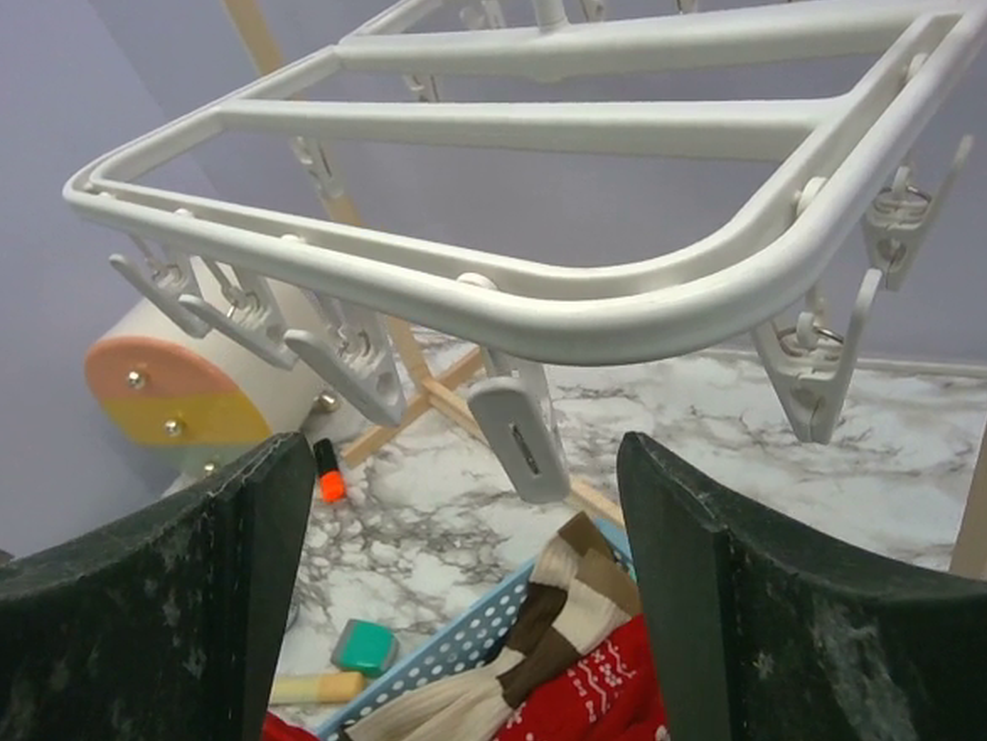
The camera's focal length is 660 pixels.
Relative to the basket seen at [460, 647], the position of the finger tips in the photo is higher.
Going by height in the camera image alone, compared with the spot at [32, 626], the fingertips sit higher.
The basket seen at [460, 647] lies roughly 42.9 centimeters from the fingertips.
